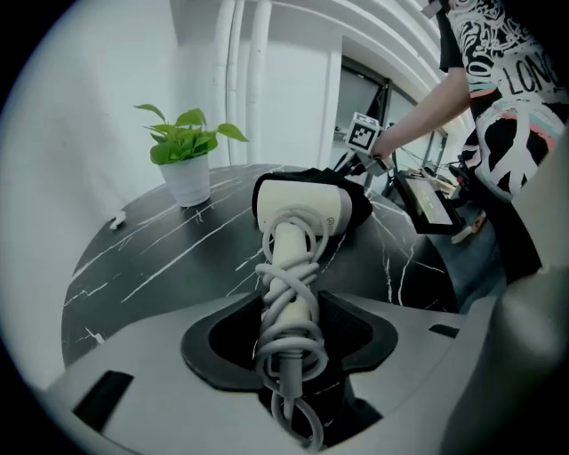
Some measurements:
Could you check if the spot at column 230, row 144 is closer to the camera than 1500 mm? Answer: Yes.
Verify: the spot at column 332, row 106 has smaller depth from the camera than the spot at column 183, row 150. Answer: No.
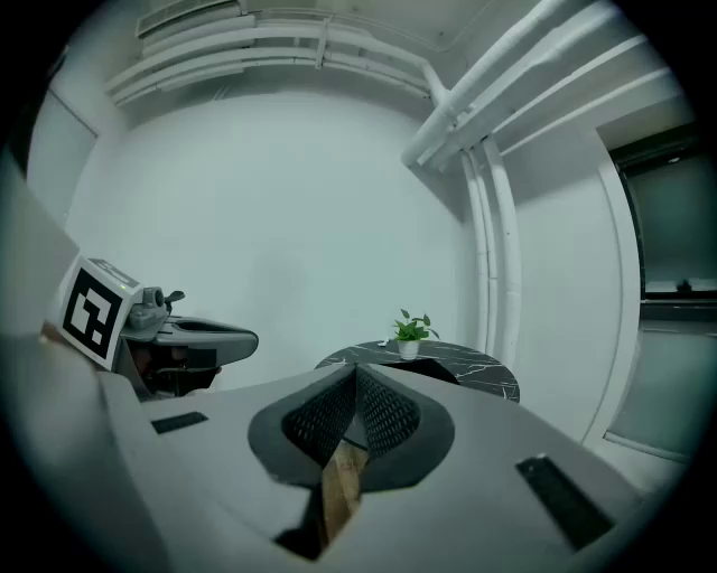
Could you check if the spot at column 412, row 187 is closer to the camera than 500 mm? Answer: No.
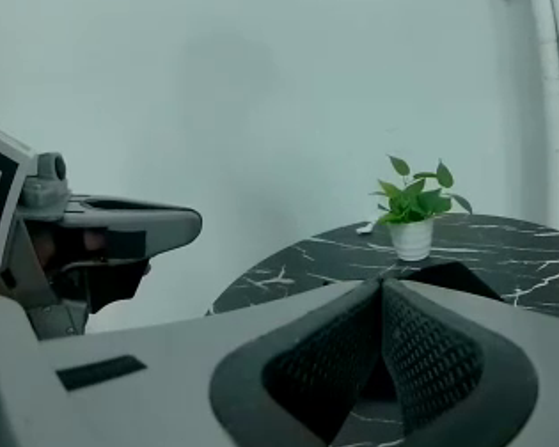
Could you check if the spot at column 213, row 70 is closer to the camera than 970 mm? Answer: Yes.
